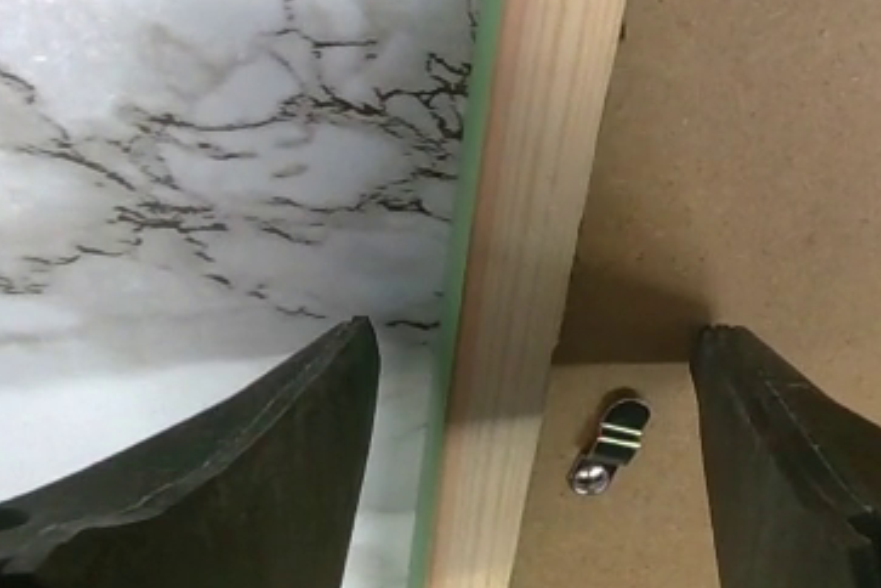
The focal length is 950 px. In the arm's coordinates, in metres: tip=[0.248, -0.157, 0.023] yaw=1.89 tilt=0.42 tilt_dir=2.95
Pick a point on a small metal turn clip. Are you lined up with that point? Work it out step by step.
Small metal turn clip: at (612, 441)
Going straight down, the gripper lands at: (543, 350)
Offset right in the image ≈ 0.013 m
Offset up in the image ≈ -0.025 m
Image right, in the arm's axes = (cos(yaw), sin(yaw)) = (cos(1.89), sin(1.89)) = (-0.314, 0.949)
Image up, in the arm's axes = (-sin(yaw), cos(yaw)) = (-0.949, -0.314)
Move = offset right × image right + offset up × image up = 0.013 × (-0.314, 0.949) + (-0.025) × (-0.949, -0.314) = (0.020, 0.020) m
Target = tip + move = (0.248, -0.157) + (0.020, 0.020) = (0.268, -0.137) m
Distance to move = √(0.020² + 0.020²) = 0.028 m
Lined up (within 0.02 m)? 0.028 ≥ 0.02, so no
